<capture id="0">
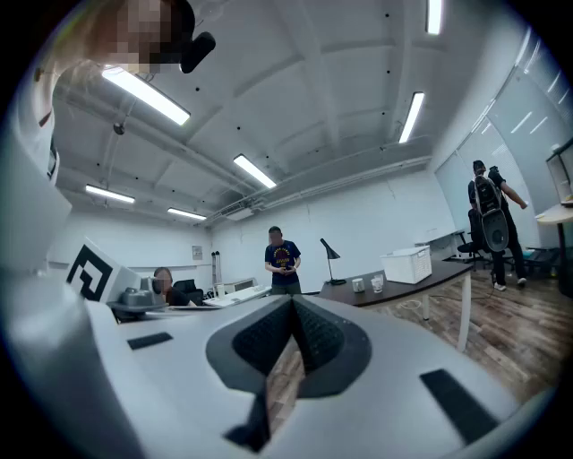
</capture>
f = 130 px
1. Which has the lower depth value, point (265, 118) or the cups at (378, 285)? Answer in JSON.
{"answer": "cups at (378, 285)"}
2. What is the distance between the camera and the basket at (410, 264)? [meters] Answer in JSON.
{"answer_m": 0.71}
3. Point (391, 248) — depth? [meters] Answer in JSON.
{"answer_m": 2.94}
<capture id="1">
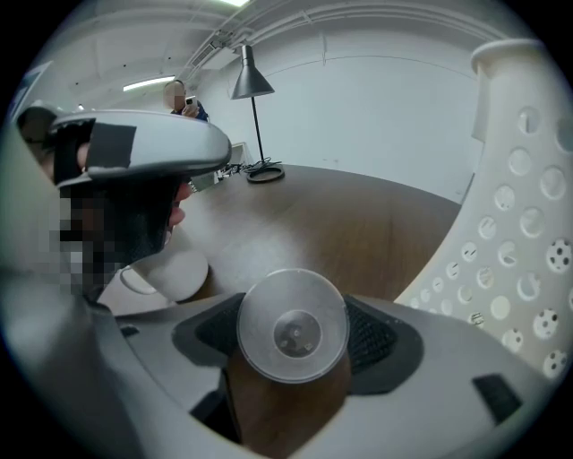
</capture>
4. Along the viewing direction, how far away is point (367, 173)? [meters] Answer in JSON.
{"answer_m": 2.09}
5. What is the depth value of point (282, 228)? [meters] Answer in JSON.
{"answer_m": 0.25}
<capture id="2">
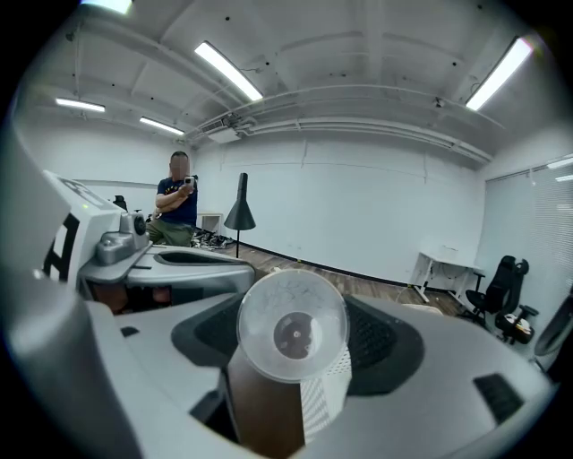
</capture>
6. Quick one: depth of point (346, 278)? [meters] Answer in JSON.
{"answer_m": 2.36}
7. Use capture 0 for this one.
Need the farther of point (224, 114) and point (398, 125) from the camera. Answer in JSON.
{"answer": "point (398, 125)"}
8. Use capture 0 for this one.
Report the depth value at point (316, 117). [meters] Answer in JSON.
{"answer_m": 2.36}
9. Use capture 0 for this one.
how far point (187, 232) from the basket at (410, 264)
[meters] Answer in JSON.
{"answer_m": 5.99}
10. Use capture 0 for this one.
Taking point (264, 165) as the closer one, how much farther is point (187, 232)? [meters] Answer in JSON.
{"answer_m": 0.94}
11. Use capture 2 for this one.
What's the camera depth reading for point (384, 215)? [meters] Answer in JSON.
{"answer_m": 2.16}
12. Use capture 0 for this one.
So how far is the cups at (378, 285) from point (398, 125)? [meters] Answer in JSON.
{"answer_m": 3.84}
